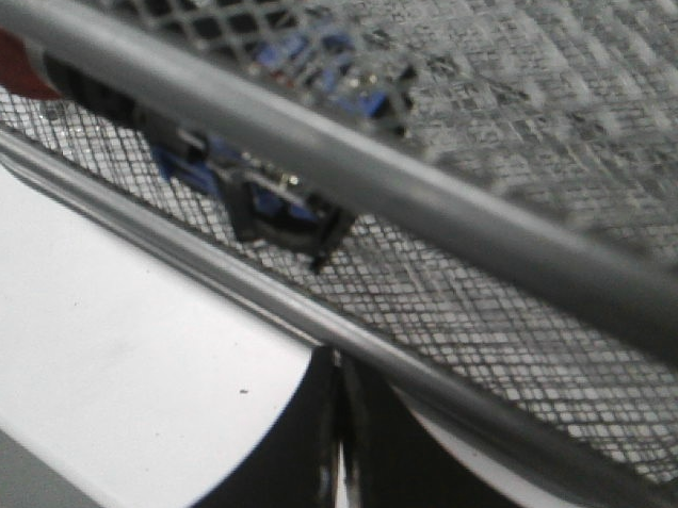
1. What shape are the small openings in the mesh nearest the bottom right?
Small squares or diamonds
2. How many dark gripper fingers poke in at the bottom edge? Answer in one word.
Two
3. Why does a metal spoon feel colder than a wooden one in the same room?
Metal conducts heat away from your hand faster than wood does.
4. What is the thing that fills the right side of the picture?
It's a grey metal mesh basket or something like it, with a thick rim.
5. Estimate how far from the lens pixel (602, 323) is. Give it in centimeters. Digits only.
9.1
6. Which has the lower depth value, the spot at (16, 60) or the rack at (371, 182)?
rack
